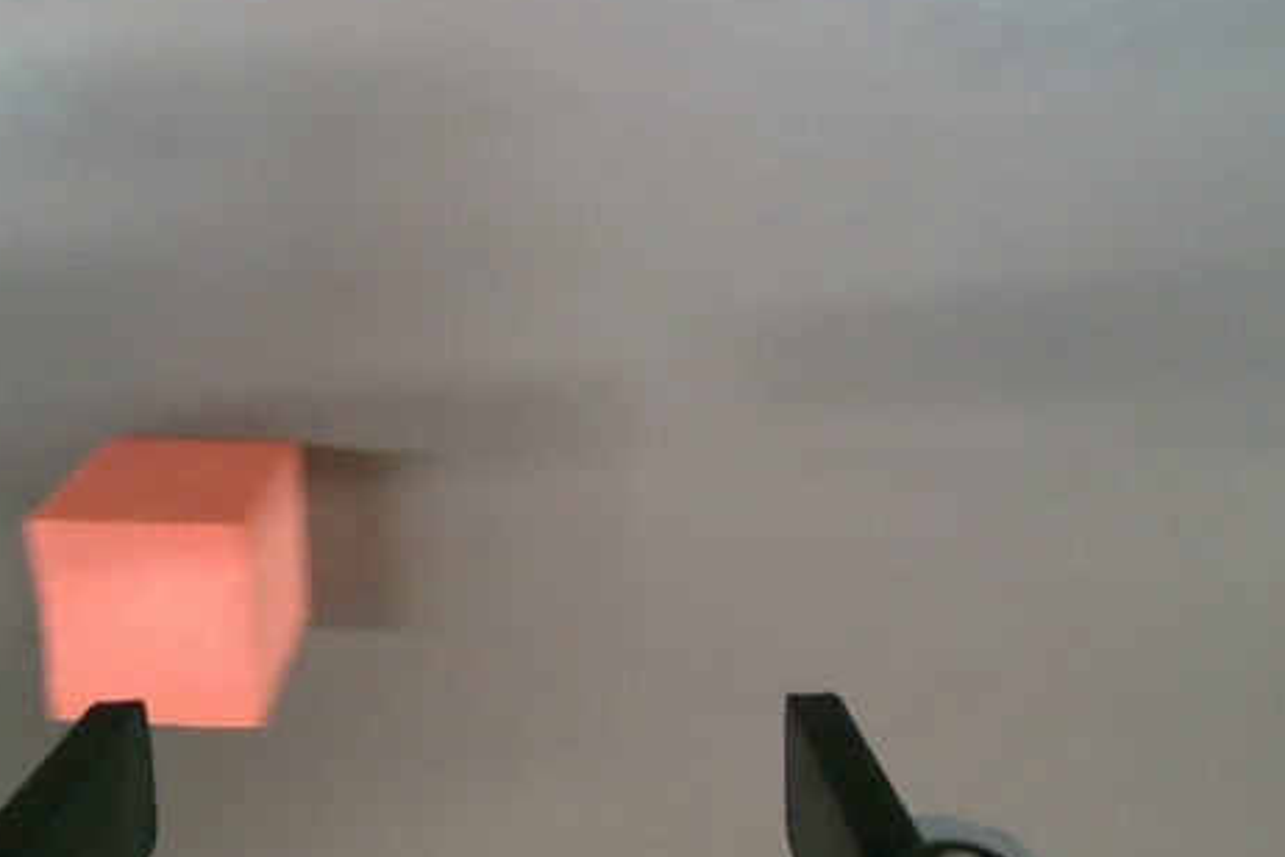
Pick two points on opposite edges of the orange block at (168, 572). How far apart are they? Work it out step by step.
Actual size: about 8.4 cm
Endpoints: (168, 441), (168, 724)
Size in pixels = 724 - 441 = 283 px
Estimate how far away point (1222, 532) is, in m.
0.340
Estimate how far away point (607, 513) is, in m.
0.347
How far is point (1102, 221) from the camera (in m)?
0.314
